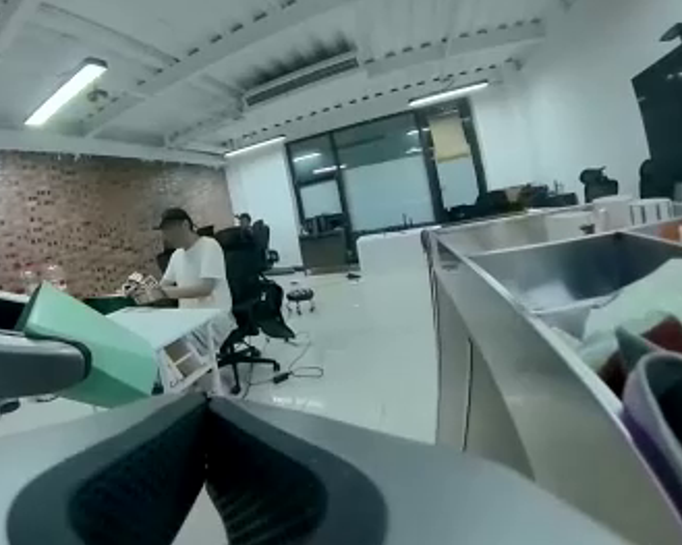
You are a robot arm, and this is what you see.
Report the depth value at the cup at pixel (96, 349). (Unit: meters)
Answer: 0.130
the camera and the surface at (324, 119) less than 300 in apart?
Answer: Yes.
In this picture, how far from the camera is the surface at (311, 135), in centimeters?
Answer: 440.1
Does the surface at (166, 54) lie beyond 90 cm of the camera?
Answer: Yes.
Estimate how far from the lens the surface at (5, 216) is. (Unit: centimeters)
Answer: 174.2
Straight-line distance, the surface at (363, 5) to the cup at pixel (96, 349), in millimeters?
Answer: 3210
